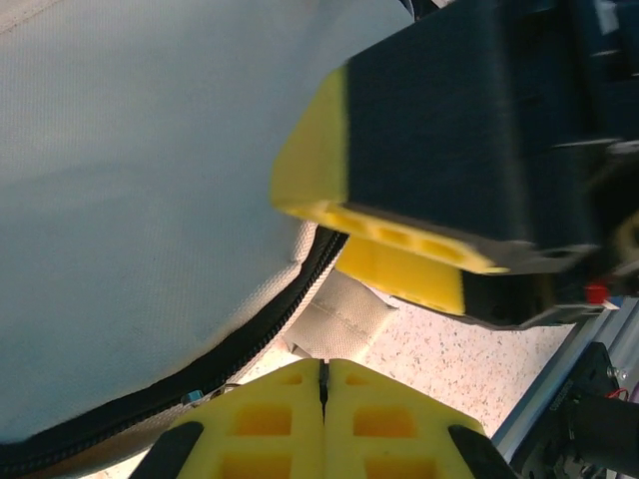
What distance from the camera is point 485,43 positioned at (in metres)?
0.079

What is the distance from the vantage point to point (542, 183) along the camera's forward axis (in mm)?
73

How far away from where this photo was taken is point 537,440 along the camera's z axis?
0.343 m

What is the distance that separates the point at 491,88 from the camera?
0.248 ft

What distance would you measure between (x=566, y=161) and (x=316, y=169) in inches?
1.98

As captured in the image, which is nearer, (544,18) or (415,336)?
(544,18)

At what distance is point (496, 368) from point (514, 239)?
0.315 m

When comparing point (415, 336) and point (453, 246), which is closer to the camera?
point (453, 246)

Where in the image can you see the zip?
[250,349]

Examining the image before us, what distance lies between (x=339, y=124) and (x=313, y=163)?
1.1cm

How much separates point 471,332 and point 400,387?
0.906 ft

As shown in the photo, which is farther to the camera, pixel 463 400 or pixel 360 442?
pixel 463 400

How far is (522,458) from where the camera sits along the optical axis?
1.092 feet

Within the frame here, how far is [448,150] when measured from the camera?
0.246 feet

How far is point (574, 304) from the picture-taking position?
108 mm

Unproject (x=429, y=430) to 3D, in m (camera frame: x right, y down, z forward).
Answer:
(0.018, 0.031, 0.062)

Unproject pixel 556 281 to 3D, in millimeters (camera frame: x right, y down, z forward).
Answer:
(68, 12, 110)

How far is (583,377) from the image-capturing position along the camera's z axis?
39.2cm
